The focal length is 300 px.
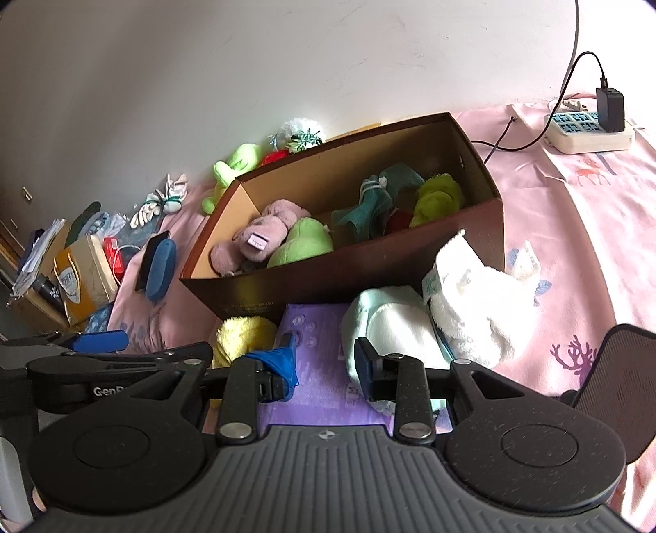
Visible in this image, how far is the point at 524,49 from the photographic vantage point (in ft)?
1.31

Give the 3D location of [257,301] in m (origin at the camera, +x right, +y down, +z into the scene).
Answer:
(-0.069, 0.034, 0.296)

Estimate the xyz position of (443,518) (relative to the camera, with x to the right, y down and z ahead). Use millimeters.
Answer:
(18, 39, 33)

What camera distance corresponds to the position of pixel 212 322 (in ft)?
1.41

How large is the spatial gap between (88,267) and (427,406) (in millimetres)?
830

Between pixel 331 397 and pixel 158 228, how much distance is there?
76.1cm

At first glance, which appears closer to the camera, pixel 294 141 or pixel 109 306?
pixel 294 141

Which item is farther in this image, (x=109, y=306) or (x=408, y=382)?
(x=109, y=306)

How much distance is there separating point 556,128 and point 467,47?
0.25 meters

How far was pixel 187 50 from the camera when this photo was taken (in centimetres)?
51.2

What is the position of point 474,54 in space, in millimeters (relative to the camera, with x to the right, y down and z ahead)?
(289, -418, 443)

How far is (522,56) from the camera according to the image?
16.18 inches

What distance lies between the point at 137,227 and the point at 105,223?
12.4 cm

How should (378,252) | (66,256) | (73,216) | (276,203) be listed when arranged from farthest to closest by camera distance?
(73,216) → (66,256) → (276,203) → (378,252)

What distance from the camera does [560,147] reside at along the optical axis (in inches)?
13.63

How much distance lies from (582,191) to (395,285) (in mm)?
302

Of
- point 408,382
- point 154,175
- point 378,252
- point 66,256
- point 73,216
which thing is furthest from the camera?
point 73,216

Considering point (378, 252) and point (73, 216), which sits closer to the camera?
point (378, 252)

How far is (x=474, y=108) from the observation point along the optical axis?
1.739ft

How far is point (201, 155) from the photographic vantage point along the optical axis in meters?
0.73

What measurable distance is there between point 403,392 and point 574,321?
24.7 centimetres

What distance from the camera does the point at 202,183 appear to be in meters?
0.80

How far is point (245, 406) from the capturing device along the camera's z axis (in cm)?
6.5
